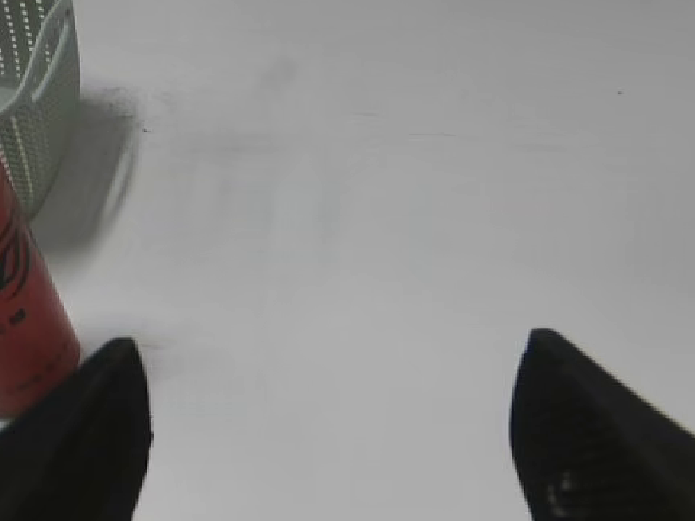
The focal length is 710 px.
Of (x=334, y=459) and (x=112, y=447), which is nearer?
(x=112, y=447)

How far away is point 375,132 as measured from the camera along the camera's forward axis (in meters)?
0.454

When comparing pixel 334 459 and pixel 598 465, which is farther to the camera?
pixel 334 459

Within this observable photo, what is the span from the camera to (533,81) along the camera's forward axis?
49.9 cm

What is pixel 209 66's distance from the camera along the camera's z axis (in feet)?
1.601

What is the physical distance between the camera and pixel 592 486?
0.307ft

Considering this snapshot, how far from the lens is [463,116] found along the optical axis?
18.51 inches

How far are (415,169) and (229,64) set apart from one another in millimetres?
156

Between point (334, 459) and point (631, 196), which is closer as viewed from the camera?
point (334, 459)

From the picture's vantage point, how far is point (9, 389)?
11.24 inches

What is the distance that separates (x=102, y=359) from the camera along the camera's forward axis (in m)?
0.107

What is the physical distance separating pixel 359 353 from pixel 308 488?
7.1cm

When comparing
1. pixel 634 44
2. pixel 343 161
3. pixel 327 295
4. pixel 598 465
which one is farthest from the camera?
pixel 634 44

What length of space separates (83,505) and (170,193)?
33.2 cm

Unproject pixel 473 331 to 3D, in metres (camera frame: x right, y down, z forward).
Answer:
(0.064, 0.036, 0.363)

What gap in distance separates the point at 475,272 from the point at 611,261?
7.8 centimetres

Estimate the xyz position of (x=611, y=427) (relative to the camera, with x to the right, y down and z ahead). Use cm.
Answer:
(3.3, 2.1, 9.0)

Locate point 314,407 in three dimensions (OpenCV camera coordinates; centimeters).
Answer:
(-1.5, 6.8, 33.1)

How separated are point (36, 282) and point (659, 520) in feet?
0.809

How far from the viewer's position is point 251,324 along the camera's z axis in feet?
1.171

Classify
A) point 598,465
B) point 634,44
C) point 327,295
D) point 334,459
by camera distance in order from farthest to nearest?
point 634,44
point 327,295
point 334,459
point 598,465

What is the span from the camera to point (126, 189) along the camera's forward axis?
41.0 centimetres

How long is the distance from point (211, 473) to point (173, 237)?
13.7 centimetres
